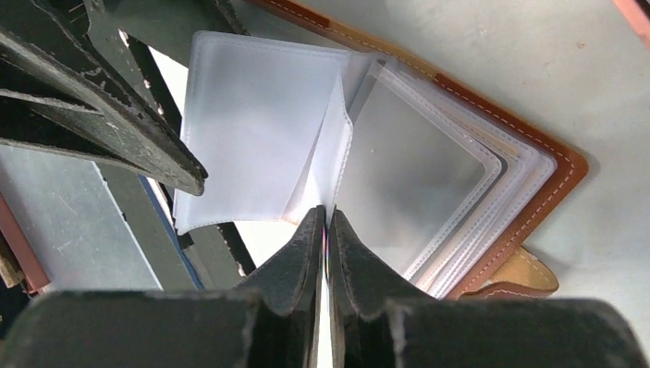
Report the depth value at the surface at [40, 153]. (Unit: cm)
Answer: about 39.3 cm
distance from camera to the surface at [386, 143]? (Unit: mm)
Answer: about 146 mm
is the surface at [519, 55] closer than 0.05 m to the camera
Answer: no
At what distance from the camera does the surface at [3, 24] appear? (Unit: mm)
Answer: about 87 mm
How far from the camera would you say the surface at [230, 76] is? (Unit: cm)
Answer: about 13.1 cm
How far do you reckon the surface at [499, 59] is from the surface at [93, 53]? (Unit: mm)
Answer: about 120 mm
